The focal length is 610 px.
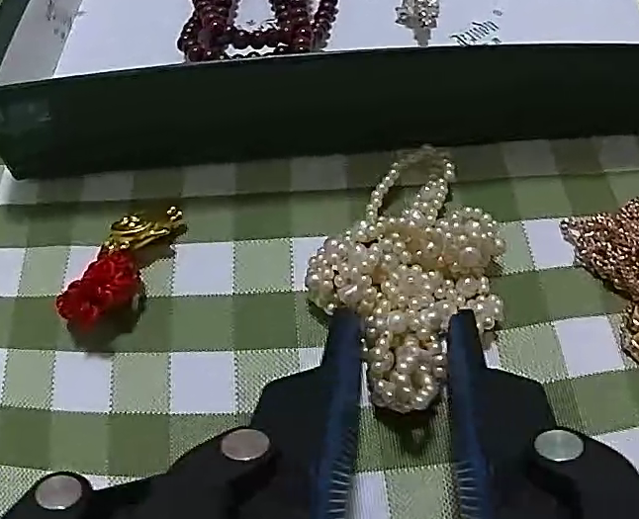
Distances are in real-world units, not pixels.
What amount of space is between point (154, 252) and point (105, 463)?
0.05 m

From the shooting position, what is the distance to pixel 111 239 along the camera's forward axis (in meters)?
0.14

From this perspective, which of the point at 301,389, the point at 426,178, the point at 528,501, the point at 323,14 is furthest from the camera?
the point at 323,14

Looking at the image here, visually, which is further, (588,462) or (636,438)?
(636,438)

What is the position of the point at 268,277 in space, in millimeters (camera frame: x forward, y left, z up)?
(143, 12, -4)

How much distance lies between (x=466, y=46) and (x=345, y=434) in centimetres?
9.0

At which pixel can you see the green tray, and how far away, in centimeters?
(307, 121), 14.9 centimeters

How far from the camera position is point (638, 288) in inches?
5.17

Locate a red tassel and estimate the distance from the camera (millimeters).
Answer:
[103, 281], 131 millimeters

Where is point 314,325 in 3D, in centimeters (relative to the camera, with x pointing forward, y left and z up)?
(13.6, 0.1, -1.5)

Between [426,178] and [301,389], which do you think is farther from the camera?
[426,178]

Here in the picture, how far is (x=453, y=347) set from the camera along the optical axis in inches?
4.34

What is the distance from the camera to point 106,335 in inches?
5.35

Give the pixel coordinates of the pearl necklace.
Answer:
(408, 277)

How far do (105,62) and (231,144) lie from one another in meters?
0.06

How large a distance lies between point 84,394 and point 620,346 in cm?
12.2

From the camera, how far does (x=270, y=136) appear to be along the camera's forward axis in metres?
0.15

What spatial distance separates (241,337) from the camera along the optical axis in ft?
0.44

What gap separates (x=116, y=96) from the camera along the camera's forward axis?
0.14 metres

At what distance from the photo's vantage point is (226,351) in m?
0.13
